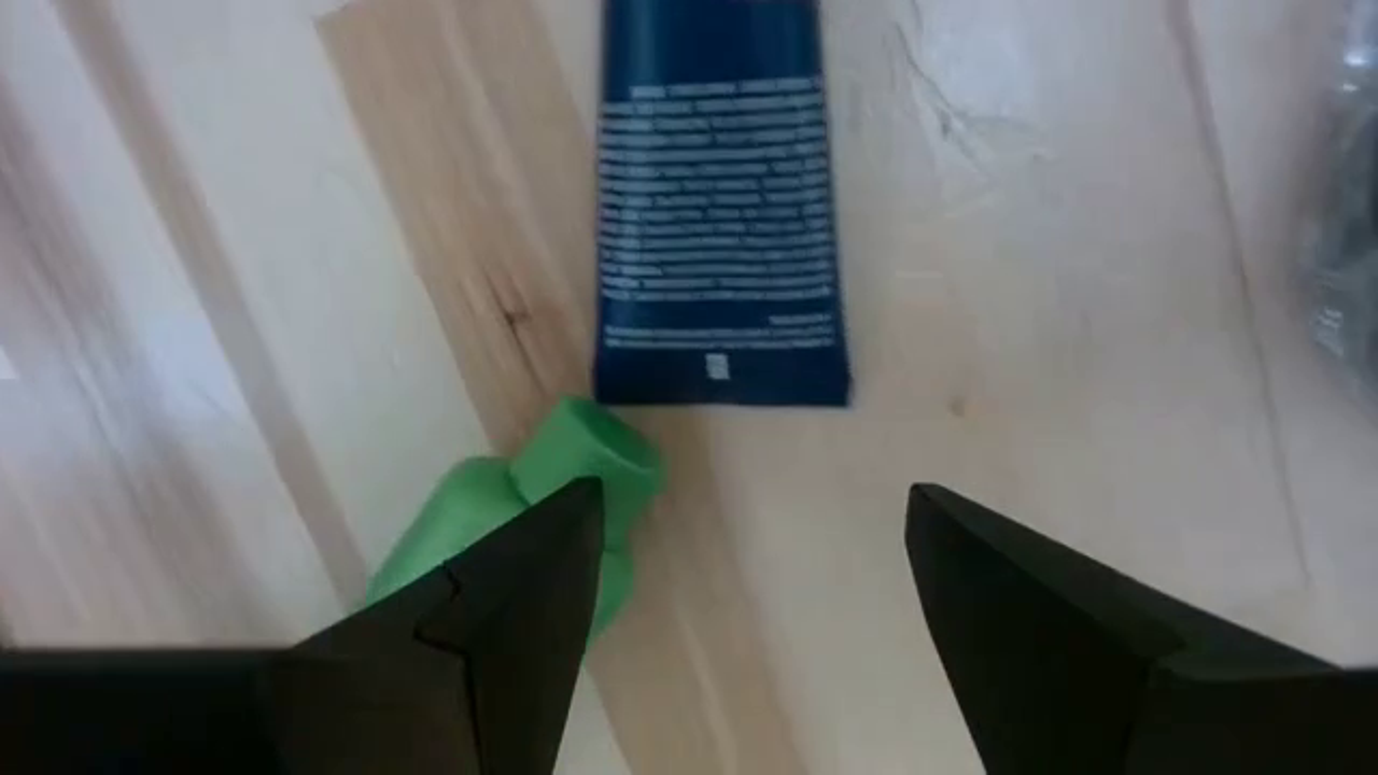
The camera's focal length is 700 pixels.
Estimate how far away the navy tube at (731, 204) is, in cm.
11.0
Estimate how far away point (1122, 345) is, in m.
0.118
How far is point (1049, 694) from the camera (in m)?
0.070
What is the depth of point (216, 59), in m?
0.122
